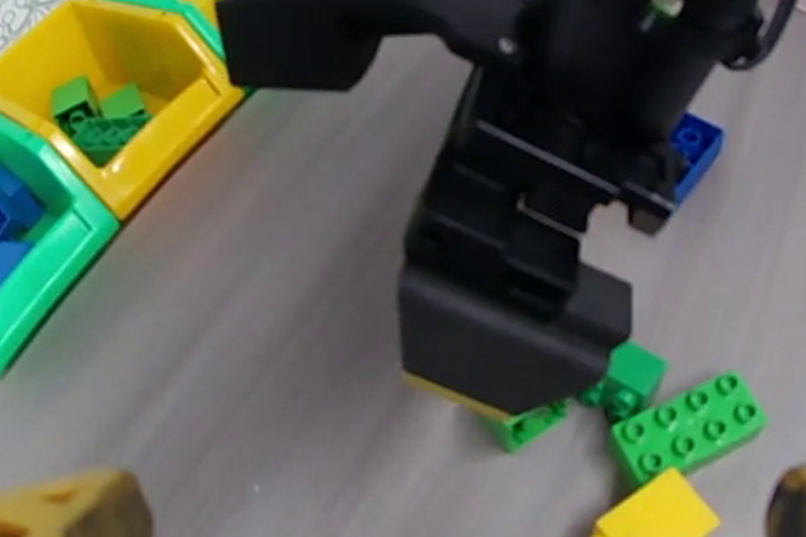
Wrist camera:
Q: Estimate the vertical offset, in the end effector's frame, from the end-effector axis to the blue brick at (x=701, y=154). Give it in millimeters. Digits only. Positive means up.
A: -84
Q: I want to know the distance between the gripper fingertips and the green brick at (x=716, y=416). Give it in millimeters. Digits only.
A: 225
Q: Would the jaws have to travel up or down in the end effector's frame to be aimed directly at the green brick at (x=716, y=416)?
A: down
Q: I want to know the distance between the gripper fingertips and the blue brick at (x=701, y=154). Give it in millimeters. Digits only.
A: 339
